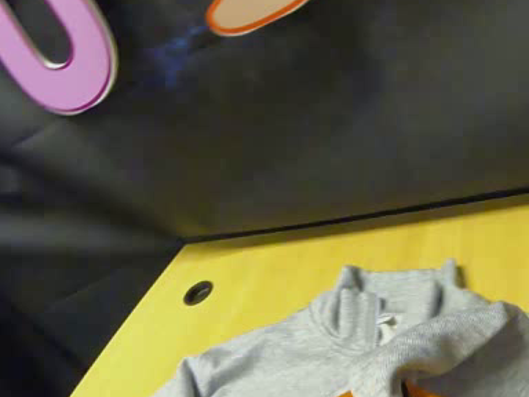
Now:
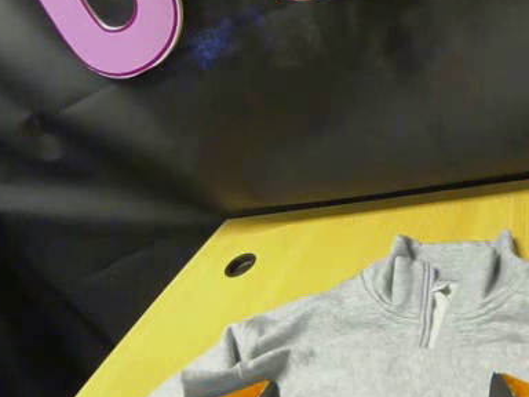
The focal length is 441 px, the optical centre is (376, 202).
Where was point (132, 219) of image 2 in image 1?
[92, 248]
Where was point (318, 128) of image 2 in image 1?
[263, 158]
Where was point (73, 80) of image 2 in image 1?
[23, 115]
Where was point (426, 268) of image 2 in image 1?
[372, 298]
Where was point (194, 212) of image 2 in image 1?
[153, 239]
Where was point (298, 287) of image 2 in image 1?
[253, 317]
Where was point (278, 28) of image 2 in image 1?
[215, 61]
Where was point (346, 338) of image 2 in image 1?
[297, 370]
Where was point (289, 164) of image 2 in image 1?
[238, 193]
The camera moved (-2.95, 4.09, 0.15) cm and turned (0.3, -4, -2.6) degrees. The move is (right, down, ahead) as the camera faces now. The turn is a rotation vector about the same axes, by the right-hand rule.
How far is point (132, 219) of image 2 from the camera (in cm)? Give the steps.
In image 1: (92, 248)
Lens distortion: too large to triangulate
Estimated depth: about 68.7 cm
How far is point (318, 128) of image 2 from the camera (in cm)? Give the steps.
In image 1: (263, 158)
Lens distortion: too large to triangulate
Estimated depth: about 55.4 cm
